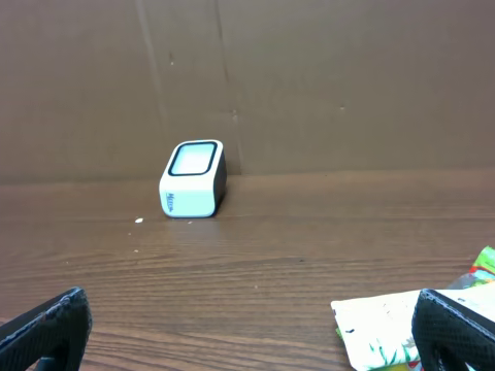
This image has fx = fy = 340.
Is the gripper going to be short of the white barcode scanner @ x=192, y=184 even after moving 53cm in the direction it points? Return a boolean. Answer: False
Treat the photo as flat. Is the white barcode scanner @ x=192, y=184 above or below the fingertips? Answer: Above.
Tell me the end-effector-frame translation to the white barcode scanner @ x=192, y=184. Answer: Left: 9.0cm, then down: 14.3cm, then forward: 39.3cm.
